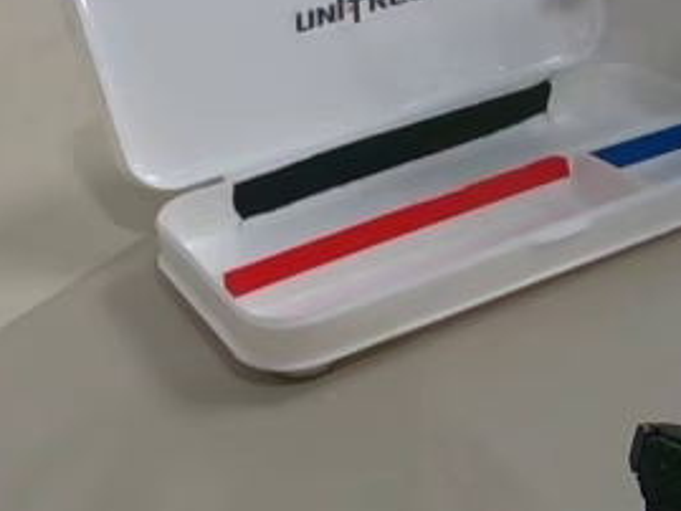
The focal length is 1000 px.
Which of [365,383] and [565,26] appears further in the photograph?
[565,26]

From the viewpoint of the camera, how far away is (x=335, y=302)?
0.279 m

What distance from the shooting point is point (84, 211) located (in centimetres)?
33.8

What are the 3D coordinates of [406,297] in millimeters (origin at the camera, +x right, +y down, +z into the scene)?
(17, 11, 262)

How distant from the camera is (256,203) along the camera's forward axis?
31.8 cm

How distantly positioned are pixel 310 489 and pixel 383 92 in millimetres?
159

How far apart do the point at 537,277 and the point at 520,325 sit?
16mm

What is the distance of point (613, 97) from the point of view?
356mm

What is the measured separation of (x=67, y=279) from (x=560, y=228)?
14.5 centimetres

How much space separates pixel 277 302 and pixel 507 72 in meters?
0.128

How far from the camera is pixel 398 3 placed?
1.104 ft

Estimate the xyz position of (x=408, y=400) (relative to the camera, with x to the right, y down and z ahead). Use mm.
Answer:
(17, 36, 246)

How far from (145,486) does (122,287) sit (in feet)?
0.287

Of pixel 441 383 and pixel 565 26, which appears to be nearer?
pixel 441 383

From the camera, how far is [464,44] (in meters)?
0.348

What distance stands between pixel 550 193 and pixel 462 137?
0.040 meters

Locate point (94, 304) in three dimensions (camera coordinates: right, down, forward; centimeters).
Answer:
(-7.2, 1.4, 28.9)

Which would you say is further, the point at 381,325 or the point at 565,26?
the point at 565,26

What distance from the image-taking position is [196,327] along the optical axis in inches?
10.95

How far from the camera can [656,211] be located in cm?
29.2

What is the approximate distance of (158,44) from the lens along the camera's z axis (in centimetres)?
30.8
